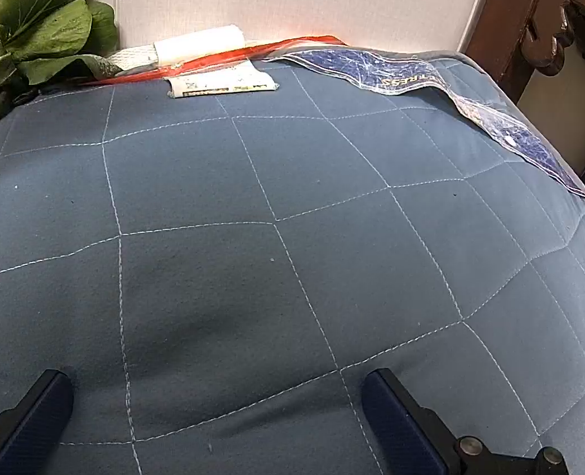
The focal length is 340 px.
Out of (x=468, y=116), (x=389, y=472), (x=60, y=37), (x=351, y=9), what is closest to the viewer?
(x=389, y=472)

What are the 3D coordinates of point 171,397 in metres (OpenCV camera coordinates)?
(-0.034, 0.047, 0.088)

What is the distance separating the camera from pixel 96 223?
0.390ft

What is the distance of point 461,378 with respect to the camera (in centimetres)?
11.4

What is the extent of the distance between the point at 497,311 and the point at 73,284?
0.582 feet

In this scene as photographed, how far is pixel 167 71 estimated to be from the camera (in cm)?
20.5

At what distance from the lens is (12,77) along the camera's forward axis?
0.488ft

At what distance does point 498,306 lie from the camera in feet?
0.456

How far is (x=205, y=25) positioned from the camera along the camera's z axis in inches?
9.80

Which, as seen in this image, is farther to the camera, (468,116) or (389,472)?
(468,116)

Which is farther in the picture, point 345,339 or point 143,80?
point 143,80

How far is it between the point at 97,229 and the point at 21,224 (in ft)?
0.119

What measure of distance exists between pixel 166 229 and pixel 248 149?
0.216 feet

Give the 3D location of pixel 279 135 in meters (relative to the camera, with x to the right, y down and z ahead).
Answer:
(-0.006, -0.056, 0.184)

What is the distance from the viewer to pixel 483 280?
0.149m

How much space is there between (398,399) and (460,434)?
4.1cm

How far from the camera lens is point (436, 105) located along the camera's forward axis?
0.254 metres

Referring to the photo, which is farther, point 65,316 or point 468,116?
point 468,116

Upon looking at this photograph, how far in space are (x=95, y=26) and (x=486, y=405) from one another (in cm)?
31.5

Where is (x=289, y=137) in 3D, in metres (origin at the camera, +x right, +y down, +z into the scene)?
(0.000, -0.055, 0.185)

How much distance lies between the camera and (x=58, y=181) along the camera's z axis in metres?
0.128

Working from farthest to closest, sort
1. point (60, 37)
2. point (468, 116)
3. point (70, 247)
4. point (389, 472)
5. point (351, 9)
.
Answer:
1. point (351, 9)
2. point (468, 116)
3. point (60, 37)
4. point (70, 247)
5. point (389, 472)

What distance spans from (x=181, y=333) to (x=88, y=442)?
0.151 ft
